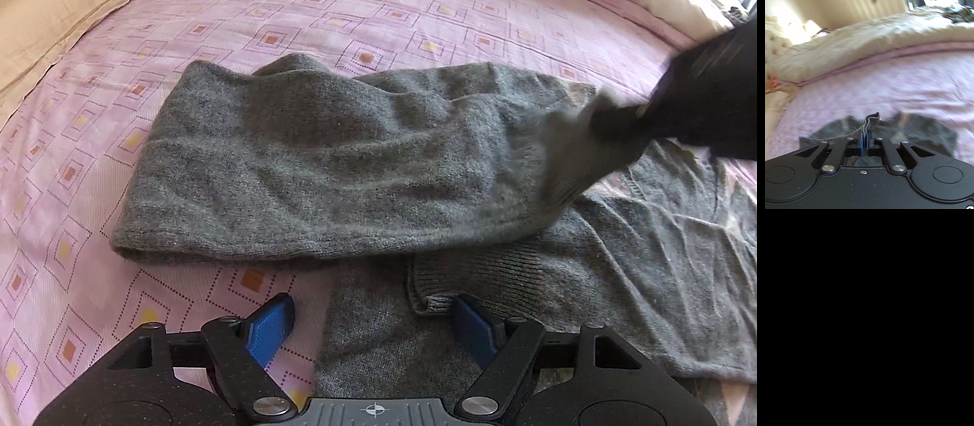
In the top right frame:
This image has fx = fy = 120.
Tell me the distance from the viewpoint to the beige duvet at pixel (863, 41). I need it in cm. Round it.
roughly 57 centimetres
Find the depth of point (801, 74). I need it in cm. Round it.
roughly 70 centimetres
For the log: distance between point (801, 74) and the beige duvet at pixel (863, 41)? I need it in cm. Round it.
roughly 46 centimetres
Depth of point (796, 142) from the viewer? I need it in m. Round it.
roughly 0.42 metres
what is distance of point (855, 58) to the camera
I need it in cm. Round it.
roughly 58 centimetres
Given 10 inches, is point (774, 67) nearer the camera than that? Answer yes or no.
no
